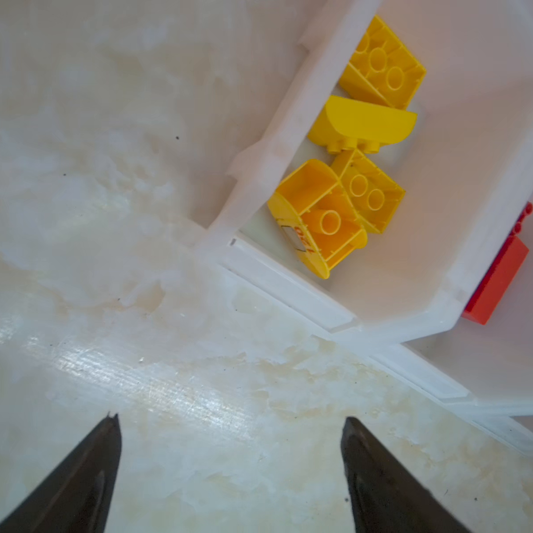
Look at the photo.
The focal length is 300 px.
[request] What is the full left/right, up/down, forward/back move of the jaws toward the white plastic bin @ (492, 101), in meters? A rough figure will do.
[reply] right 0.16, up 0.09 and forward 0.14
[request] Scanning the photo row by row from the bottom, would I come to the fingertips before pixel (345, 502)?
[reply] no
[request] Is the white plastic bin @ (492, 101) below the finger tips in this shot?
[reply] no
